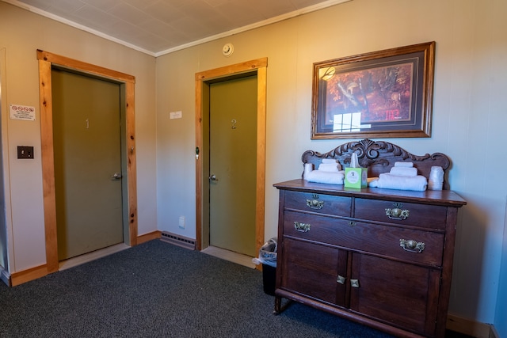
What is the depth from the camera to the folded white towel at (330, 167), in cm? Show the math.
Edges: (318, 168), (340, 167)
True span across the view ≈ 17.5 cm
Span in the image = √((340 - 318)² + (168 - 167)²) = 22 px
Focal length ≈ 240 px
Distance from the camera = focal length · true span / span in the image = 240 · 17.5 / 22 = 190.9 cm
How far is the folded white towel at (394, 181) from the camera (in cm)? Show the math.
Edges: (369, 183), (426, 186)
True span across the view ≈ 36.7 cm
Span in the image = √((426 - 369)² + (186 - 183)²) = 57 px
Distance from the camera = focal length · true span / span in the image = 240 · 36.7 / 57 = 154.5 cm
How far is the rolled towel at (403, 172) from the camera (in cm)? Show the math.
Edges: (389, 171), (417, 171)
True span across the view ≈ 19.6 cm
Span in the image = 417 - 389 = 28 px
Distance from the camera = focal length · true span / span in the image = 240 · 19.6 / 28 = 168.0 cm
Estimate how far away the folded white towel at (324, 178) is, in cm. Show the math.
Edges: (303, 176), (344, 178)
True span across the view ≈ 29.2 cm
Span in the image = √((344 - 303)² + (178 - 176)²) = 41 px
Distance from the camera = focal length · true span / span in the image = 240 · 29.2 / 41 = 170.9 cm
